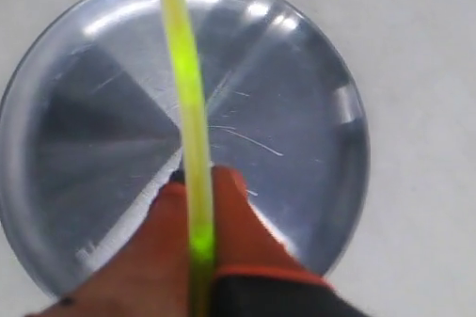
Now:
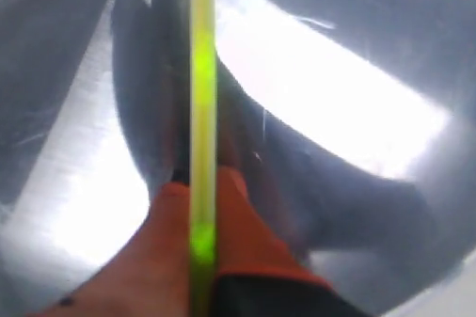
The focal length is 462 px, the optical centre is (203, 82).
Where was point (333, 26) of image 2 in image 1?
[256, 194]
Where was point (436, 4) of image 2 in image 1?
[300, 191]
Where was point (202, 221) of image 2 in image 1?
moved
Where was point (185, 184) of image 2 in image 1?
on the gripper
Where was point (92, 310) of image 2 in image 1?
on the gripper
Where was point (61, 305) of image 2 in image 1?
on the gripper
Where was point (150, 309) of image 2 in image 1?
on the gripper
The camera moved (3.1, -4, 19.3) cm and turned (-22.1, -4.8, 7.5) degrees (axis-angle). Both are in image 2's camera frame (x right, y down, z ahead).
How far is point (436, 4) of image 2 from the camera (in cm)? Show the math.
Match in image 1: (300, 191)
Lens distortion: small
Without the rotation = (300, 191) rotated by (22.1, 4.8, -7.5) degrees = (342, -5)
Disparity in x = 342 - 436 = -94 px
Pixels from centre = 342 - 203 = 139 px
Depth = (focal length · move right - pixels from centre · move ahead) / disparity = (462 · 3.1 - 139 · 19.3) / (-94) = (1432.2 - 2682.7) / (-94) = -1250.5 / (-94) = 13.3 cm
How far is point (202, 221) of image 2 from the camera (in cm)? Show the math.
Match in image 1: it moved, so can't triangulate
Depth ≈ 9.3 cm
